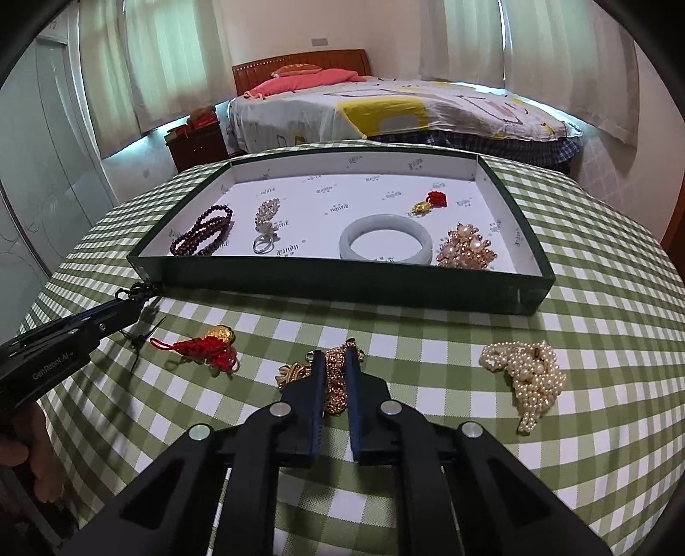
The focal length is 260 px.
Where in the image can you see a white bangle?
(385, 244)

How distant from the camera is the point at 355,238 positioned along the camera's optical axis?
0.205 m

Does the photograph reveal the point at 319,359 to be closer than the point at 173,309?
Yes

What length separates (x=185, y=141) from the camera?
1.548 m

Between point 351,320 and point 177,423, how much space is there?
0.400ft

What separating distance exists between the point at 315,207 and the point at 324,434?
0.679 ft

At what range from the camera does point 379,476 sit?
94mm

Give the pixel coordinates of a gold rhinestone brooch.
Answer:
[336, 385]

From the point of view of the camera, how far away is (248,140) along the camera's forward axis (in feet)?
4.373

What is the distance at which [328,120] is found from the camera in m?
0.453

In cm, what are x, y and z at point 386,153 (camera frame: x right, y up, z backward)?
(6.3, 16.6, -27.2)

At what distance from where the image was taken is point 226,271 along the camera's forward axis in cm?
16.5

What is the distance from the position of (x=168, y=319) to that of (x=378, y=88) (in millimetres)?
1002

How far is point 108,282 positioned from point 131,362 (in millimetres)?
160

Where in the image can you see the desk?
(600, 385)

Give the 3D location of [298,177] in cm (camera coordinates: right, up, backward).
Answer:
(-4.5, 15.0, -31.1)

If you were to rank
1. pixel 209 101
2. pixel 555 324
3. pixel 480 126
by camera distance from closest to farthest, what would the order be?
pixel 555 324, pixel 480 126, pixel 209 101

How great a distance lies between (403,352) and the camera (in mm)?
136

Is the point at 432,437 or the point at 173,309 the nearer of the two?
the point at 432,437

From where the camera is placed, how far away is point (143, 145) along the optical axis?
5.266ft

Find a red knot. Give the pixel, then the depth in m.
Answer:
(206, 347), 0.142 m
